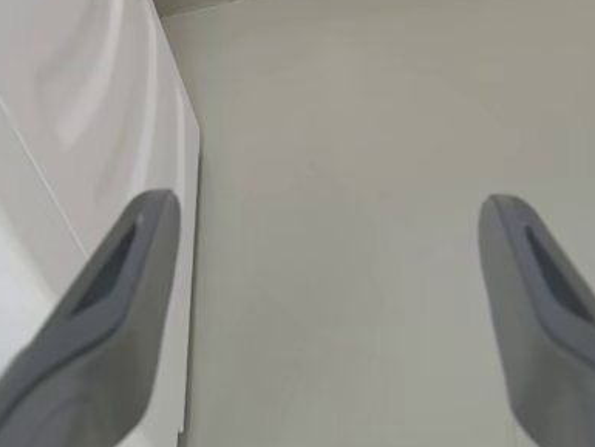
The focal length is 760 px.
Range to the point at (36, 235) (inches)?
~16 in.
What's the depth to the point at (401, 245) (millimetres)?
~689 mm.
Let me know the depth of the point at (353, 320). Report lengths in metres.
~0.64 m.
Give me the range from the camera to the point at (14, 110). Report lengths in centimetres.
~40 cm.
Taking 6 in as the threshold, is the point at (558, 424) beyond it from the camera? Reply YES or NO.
NO.
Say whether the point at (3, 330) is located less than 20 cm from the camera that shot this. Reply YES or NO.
NO.
